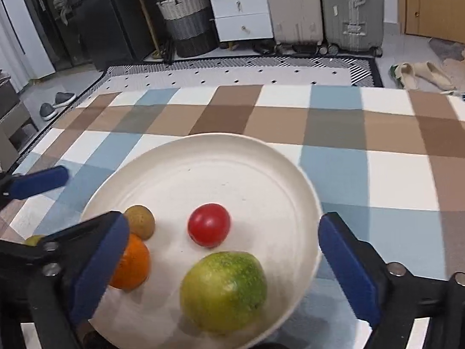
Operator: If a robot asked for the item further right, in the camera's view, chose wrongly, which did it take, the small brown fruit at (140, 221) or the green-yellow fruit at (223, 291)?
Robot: the small brown fruit
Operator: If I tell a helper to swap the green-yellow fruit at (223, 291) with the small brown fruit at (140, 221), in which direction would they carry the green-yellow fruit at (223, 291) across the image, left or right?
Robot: left
